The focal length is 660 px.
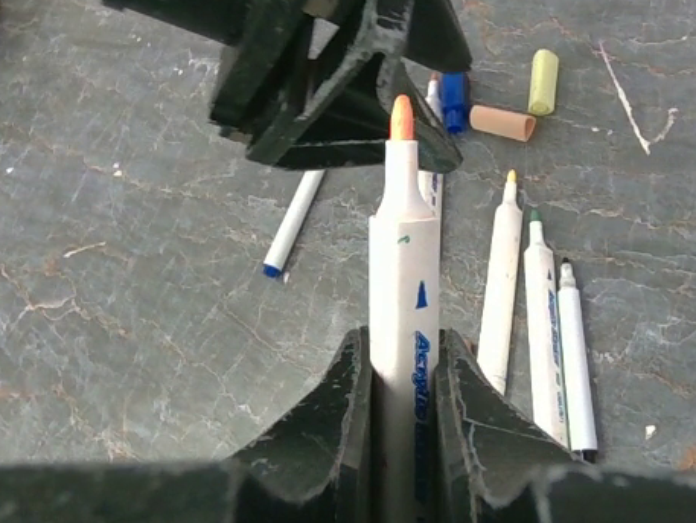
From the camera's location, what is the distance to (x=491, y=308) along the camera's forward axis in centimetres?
28.2

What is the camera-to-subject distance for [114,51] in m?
0.494

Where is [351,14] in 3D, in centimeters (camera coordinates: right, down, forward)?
(0.1, -7.0, 18.7)

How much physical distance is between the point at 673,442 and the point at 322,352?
0.531ft

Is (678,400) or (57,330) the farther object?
(57,330)

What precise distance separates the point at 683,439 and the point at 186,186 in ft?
0.993

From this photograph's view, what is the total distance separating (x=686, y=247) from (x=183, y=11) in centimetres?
20.8

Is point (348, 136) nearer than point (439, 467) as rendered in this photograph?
No

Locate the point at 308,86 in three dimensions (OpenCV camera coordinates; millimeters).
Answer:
(-12, -55, 210)

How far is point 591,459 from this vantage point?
246mm

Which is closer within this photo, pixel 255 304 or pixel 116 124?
pixel 255 304

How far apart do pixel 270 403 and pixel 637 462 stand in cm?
17.0

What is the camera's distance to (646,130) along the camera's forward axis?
0.285 m

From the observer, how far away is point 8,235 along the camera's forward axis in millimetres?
470

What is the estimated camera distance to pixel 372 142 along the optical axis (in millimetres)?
247

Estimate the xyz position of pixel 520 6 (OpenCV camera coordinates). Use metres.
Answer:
(0.092, -0.135, 0.343)

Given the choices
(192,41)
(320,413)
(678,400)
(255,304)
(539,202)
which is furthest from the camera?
(192,41)

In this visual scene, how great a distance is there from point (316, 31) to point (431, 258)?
0.419 feet

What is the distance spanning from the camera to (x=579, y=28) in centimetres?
32.1

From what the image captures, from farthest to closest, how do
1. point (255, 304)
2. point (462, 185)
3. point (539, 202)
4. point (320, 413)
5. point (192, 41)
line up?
1. point (192, 41)
2. point (255, 304)
3. point (462, 185)
4. point (539, 202)
5. point (320, 413)

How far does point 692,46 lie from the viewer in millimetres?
289

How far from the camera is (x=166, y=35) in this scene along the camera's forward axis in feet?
1.553

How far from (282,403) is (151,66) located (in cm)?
26.9
